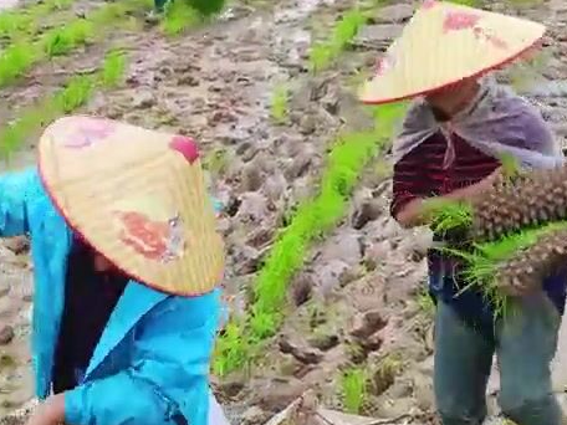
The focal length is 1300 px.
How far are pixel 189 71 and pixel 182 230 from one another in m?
5.99

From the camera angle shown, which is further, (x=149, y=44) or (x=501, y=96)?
(x=149, y=44)

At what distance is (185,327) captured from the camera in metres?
2.51

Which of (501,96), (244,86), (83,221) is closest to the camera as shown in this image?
(83,221)

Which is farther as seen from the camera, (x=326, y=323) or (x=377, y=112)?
(x=377, y=112)

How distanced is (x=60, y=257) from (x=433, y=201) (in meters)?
1.20

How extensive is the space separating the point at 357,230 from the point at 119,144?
346cm

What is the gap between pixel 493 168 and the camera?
11.2ft

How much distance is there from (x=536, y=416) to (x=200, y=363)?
4.22 feet

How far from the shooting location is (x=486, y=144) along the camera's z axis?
337 cm

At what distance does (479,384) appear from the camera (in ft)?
11.7

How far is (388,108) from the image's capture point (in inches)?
291

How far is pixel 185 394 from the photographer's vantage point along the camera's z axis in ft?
8.35

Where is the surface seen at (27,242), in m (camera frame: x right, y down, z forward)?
(-1.10, 0.13, 5.55)

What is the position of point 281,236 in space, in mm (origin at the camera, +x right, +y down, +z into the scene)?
(-10, 103, 5545)

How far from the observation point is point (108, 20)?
377 inches

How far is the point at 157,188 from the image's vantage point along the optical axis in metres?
2.37

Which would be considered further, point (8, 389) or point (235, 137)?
point (235, 137)

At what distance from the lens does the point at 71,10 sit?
991 cm

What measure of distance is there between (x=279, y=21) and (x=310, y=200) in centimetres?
391

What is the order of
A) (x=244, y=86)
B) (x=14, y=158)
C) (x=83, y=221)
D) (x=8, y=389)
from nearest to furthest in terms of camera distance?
(x=83, y=221), (x=8, y=389), (x=14, y=158), (x=244, y=86)

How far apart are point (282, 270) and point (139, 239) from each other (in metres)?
2.77

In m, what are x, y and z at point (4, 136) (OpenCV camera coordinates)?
(-1.50, -0.41, 6.92)
